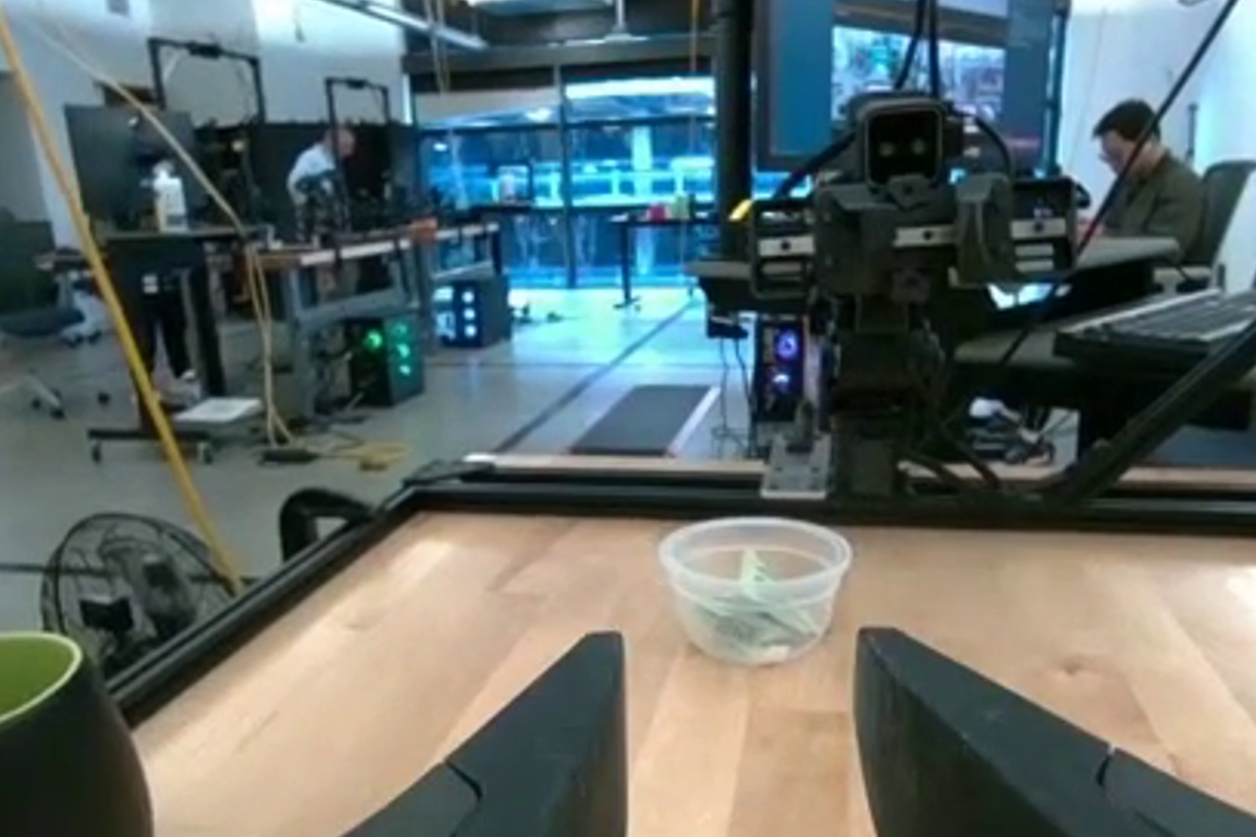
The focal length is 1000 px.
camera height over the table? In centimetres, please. The camera is at 25.5 cm.
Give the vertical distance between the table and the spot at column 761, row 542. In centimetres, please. It's 3.9 cm up.
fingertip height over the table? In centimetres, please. The tips are 20.4 cm up.
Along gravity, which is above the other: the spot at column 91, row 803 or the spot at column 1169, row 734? The spot at column 91, row 803 is higher.
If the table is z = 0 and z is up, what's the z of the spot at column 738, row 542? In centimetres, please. Its height is 4.0 cm.
